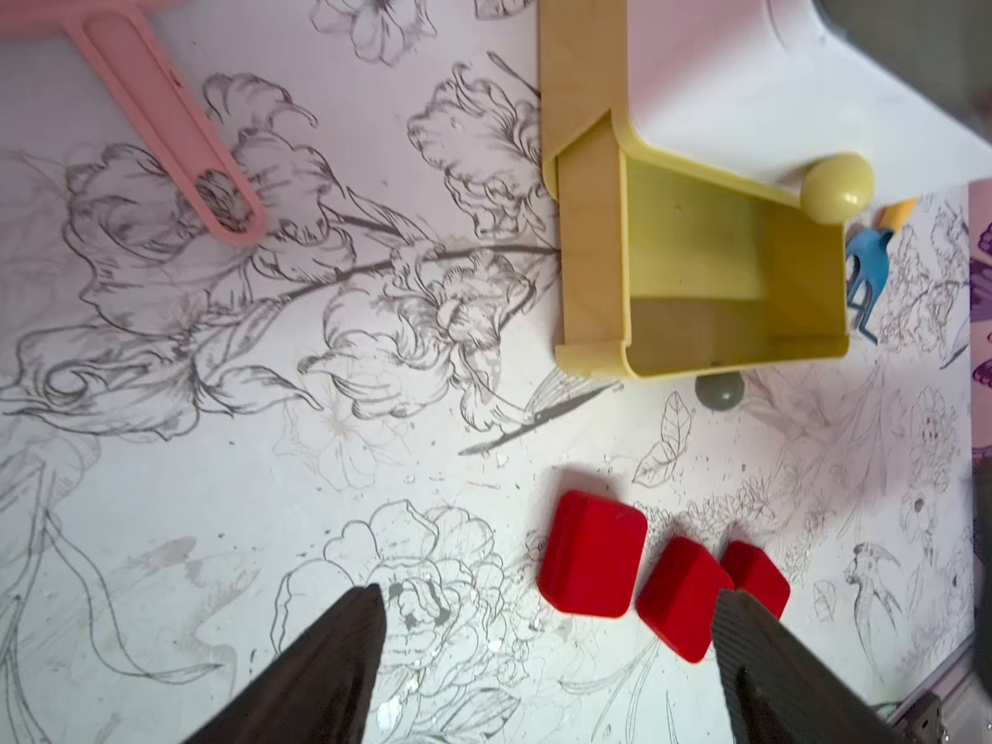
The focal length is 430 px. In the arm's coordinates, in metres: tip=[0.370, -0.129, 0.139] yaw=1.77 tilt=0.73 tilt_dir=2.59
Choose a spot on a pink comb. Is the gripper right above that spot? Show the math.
Pink comb: pixel (162, 124)
Going straight down, the gripper lands at: (415, 494)
Gap right in the image ≈ -0.093 m
Gap up in the image ≈ 0.138 m
Image right, in the arm's axes = (cos(yaw), sin(yaw)) = (cos(1.77), sin(1.77)) = (-0.198, 0.980)
Image up, in the arm's axes = (-sin(yaw), cos(yaw)) = (-0.980, -0.198)
Move = gap right × image right + gap up × image up = -0.093 × (-0.198, 0.980) + 0.138 × (-0.980, -0.198) = (-0.117, -0.118) m
Goal = tip + move = (0.370, -0.129) + (-0.117, -0.118) = (0.253, -0.247) m
Distance to move = √((-0.117)² + (-0.118)²) = 0.166 m
Lined up (within 0.02 m)? 0.166 ≥ 0.02, so no
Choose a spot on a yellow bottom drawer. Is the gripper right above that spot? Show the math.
Yellow bottom drawer: pixel (721, 283)
Going straight down, the gripper lands at: (415, 494)
Gap right in the image ≈ 0.210 m
Gap up in the image ≈ 0.118 m
Image right, in the arm's axes = (cos(yaw), sin(yaw)) = (cos(1.77), sin(1.77)) = (-0.198, 0.980)
Image up, in the arm's axes = (-sin(yaw), cos(yaw)) = (-0.980, -0.198)
Move = gap right × image right + gap up × image up = 0.210 × (-0.198, 0.980) + 0.118 × (-0.980, -0.198) = (-0.157, 0.182) m
Goal = tip + move = (0.370, -0.129) + (-0.157, 0.182) = (0.213, 0.053) m
Distance to move = √((-0.157)² + 0.182²) = 0.240 m
Lined up (within 0.02 m)? 0.240 ≥ 0.02, so no
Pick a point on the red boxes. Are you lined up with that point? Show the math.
Red boxes: pixel (592, 551)
Going straight down, the gripper lands at: (415, 494)
Gap right in the image ≈ 0.087 m
Gap up in the image ≈ -0.035 m
Image right, in the arm's axes = (cos(yaw), sin(yaw)) = (cos(1.77), sin(1.77)) = (-0.198, 0.980)
Image up, in the arm's axes = (-sin(yaw), cos(yaw)) = (-0.980, -0.198)
Move = gap right × image right + gap up × image up = 0.087 × (-0.198, 0.980) + (-0.035) × (-0.980, -0.198) = (0.017, 0.092) m
Goal = tip + move = (0.370, -0.129) + (0.017, 0.092) = (0.387, -0.037) m
Distance to move = √(0.017² + 0.092²) = 0.094 m
Lined up (within 0.02 m)? 0.094 ≥ 0.02, so no
